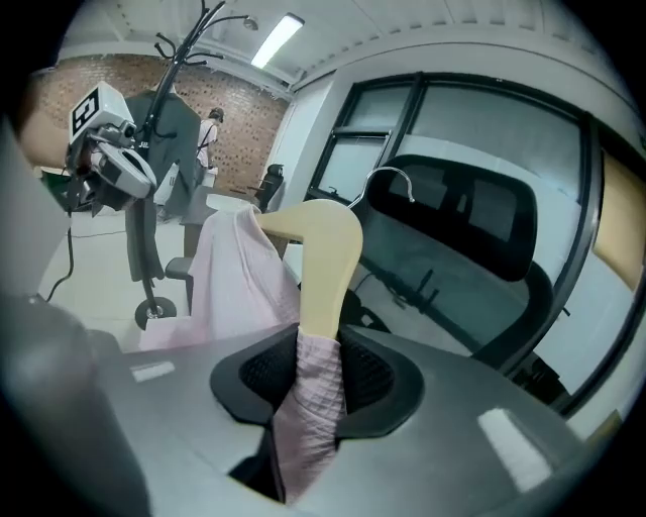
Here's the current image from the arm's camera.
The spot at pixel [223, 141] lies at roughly 77.9 in from the camera.
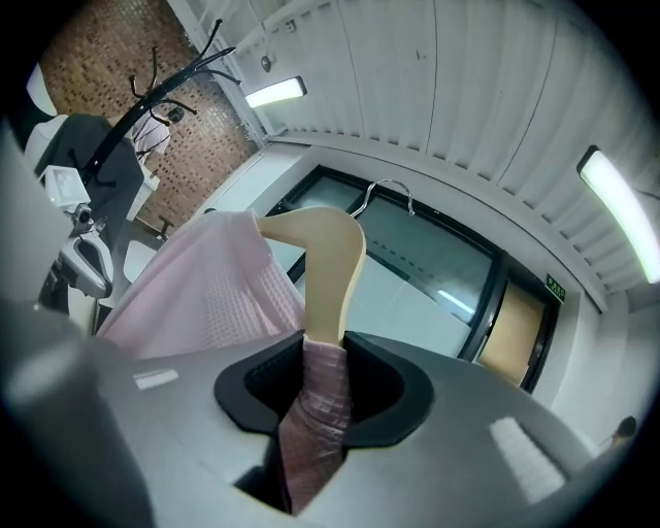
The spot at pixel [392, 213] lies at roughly 64.9 in from the camera.
